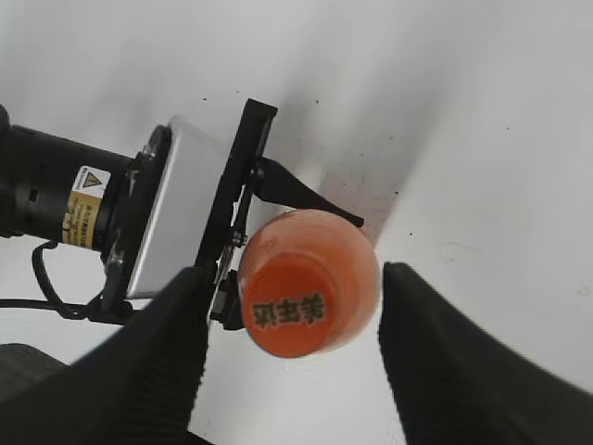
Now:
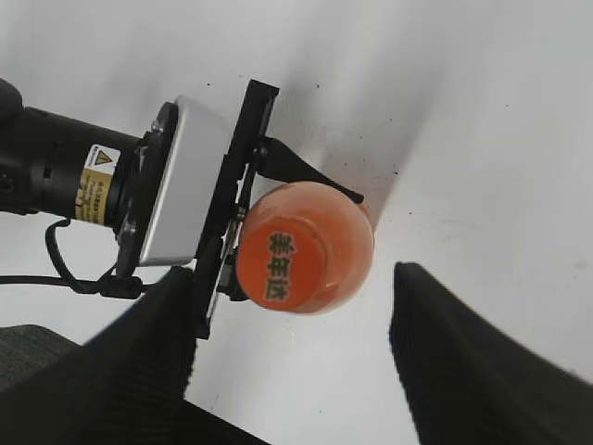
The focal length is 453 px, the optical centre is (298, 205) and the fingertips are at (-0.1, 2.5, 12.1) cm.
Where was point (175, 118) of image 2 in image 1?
[168, 142]
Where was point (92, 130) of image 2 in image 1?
[81, 150]
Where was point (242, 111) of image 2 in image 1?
[239, 131]
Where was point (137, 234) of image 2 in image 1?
[124, 265]
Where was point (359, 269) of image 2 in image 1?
[367, 304]
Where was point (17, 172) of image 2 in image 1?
[2, 194]
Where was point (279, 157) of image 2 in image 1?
[277, 179]
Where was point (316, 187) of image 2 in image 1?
[320, 218]
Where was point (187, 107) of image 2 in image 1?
[181, 130]
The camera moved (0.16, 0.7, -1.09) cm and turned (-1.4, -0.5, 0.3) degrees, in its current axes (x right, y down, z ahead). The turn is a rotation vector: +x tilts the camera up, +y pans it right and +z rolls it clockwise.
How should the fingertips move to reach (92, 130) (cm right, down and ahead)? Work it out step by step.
Same point in image 1: (81, 150)
Lens distortion: small
Without the rotation = (81, 150) rotated by (1.4, 0.5, -0.3) degrees = (85, 140)
Shift in y = 140 − 130 = 10 px
Pixels from centre = 140 − 205 = -65 px
Depth = (focal length × move down − pixels from centre × move ahead) / shift = (453 × 0.7 − (-65) × (-1.09)) / 10 = (317.1 − 70.85) / 10 = 246.25 / 10 = 24.6 cm
Right of the camera = (x − centre x) × depth / focal length = (92 − 298) × 24.6 / 453 = -11.2 cm
Down from the camera = (y − centre y) × depth / focal length = (130 − 205) × 24.6 / 453 = -4.1 cm
From the fingertips = (right, down, depth) − fingertips = (-11.2, -4.1, 24.6) − (-0.1, 2.5, 12.1) = (-11.1, -6.6, 12.5) cm
Is that point where the fingertips would close? no
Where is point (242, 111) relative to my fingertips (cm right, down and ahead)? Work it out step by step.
Same point in image 1: (239, 131)
Lens distortion: small
Without the rotation = (239, 131) rotated by (1.4, 0.5, -0.3) degrees = (242, 120)
Shift in y = 120 − 111 = 9 px, too small to triangulate
Depth by eye ≈ 27.7 cm
Right of the camera = (x − centre x) × depth / focal length = (242 − 298) × 27.7 / 453 = -3.4 cm
Down from the camera = (y − centre y) × depth / focal length = (111 − 205) × 27.7 / 453 = -5.7 cm
From the fingertips = (right, down, depth) − fingertips = (-3.4, -5.7, 27.7) − (-0.1, 2.5, 12.1) = (-3.3, -8.2, 15.6) cm
Is that point where the fingertips would close? no
